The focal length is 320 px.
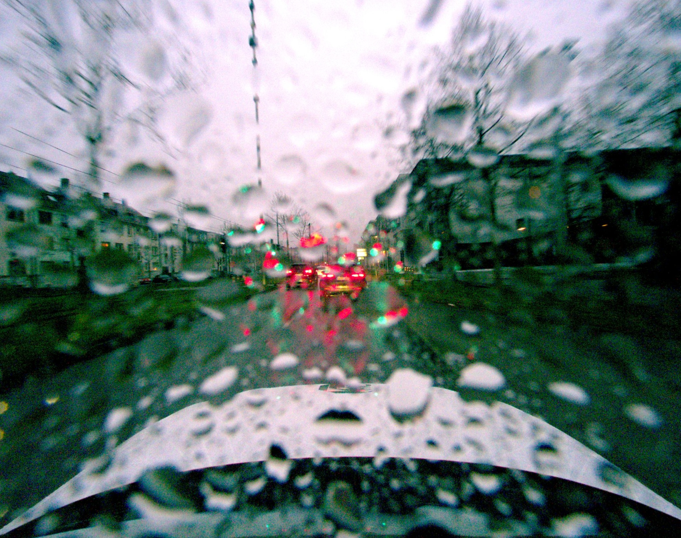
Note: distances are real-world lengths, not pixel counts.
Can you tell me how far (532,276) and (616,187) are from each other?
20.4 ft

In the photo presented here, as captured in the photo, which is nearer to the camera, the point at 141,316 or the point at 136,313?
the point at 141,316

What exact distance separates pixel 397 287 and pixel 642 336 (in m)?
11.6

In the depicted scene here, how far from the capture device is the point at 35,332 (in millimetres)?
7238

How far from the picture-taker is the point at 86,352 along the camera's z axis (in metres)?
5.72

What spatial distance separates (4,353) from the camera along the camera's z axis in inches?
203

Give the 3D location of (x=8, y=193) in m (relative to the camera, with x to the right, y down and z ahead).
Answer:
(-38.80, -8.75, 37.18)

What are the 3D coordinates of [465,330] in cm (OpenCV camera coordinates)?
(258, 125, 668)

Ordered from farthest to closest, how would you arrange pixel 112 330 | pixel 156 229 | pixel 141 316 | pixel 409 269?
pixel 156 229
pixel 409 269
pixel 141 316
pixel 112 330

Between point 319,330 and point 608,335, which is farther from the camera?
point 319,330

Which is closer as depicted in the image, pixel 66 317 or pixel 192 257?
pixel 66 317

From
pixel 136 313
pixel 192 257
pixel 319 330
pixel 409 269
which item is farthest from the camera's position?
pixel 192 257

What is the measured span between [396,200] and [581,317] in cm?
1154

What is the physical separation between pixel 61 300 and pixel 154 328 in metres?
14.6

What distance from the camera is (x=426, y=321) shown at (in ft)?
26.0

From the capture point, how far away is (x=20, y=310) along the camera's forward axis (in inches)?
524

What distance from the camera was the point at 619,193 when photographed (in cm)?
1612

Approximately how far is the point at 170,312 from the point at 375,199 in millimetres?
59201

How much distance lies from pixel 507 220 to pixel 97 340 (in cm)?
5630

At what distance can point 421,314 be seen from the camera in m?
8.93

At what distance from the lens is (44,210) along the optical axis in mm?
40332

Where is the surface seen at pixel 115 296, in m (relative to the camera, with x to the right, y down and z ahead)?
(-13.80, 1.62, 19.66)

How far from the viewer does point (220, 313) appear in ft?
33.4
